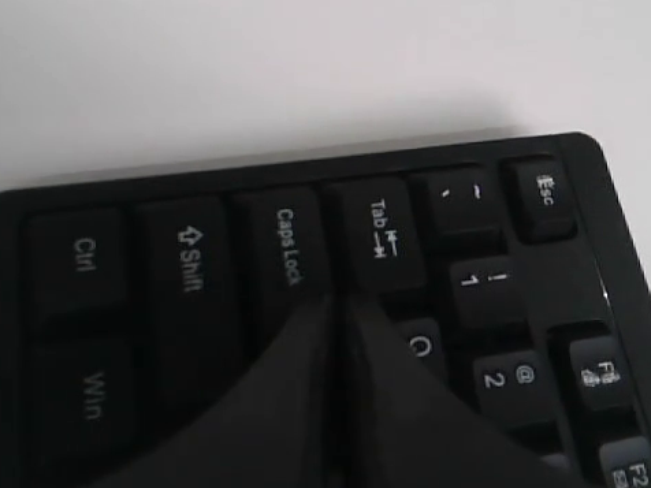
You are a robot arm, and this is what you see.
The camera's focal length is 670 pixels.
Q1. Is the spot at pixel <650, 170> more than 9 centimeters from where the picture was taken?
A1. Yep.

Q2. checking depth order, the spot at pixel <565, 376> or the spot at pixel <488, 45> nearer the camera?
A2. The spot at pixel <565, 376>.

Q3. Work out whether the spot at pixel <259, 466> or the spot at pixel <625, 118> is the more distant one.
A3. The spot at pixel <625, 118>.

Q4. For this image, is the spot at pixel <114, 367> less than 7 centimeters away from the camera?
A4. Nope.

